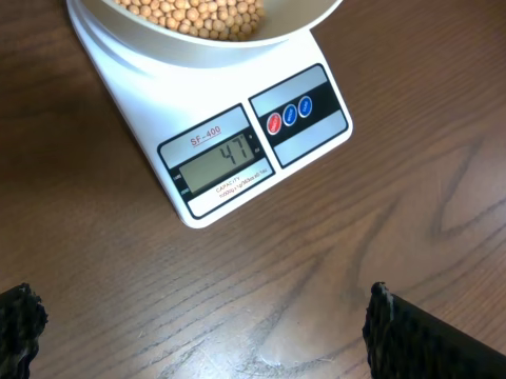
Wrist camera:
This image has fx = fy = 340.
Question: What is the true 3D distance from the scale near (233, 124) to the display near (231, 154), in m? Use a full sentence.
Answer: A straight line from the scale near (233, 124) to the display near (231, 154) would be 0.020 m long.

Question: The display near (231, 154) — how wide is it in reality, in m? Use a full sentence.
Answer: The physical width of the display near (231, 154) comes out to 0.020 m.

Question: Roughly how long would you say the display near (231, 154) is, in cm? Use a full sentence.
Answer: Based on the photo, the length of the display near (231, 154) is estimated at 5.1 cm.

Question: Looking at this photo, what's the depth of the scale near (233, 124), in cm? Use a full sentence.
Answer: From the lens, the scale near (233, 124) is about 23.2 cm away.

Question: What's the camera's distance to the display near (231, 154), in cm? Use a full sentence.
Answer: From where the picture was taken, the display near (231, 154) is about 23.1 cm away.

